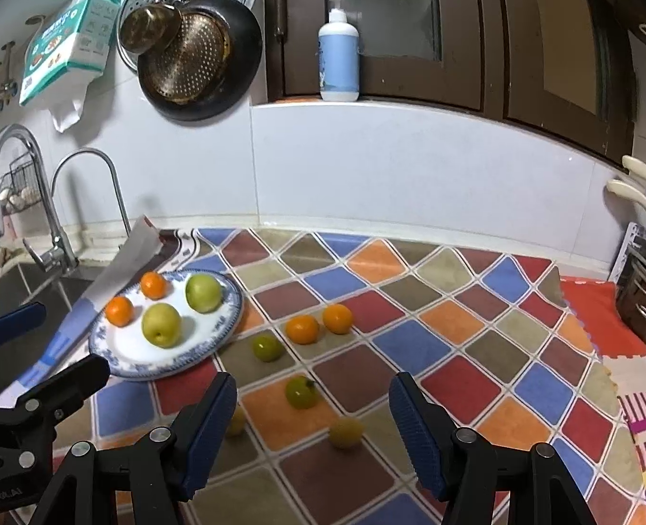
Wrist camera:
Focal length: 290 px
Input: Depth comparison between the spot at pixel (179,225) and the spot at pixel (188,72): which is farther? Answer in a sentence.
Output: The spot at pixel (179,225) is deeper.
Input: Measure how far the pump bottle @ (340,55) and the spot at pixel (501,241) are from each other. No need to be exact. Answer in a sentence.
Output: I'd say 39 centimetres.
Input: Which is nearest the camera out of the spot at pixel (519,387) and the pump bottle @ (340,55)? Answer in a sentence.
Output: The closer one is the spot at pixel (519,387).
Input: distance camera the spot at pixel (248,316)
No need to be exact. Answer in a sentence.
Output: It's 35 centimetres away.
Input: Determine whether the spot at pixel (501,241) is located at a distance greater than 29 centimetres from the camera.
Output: yes
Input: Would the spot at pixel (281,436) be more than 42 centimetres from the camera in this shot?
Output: no
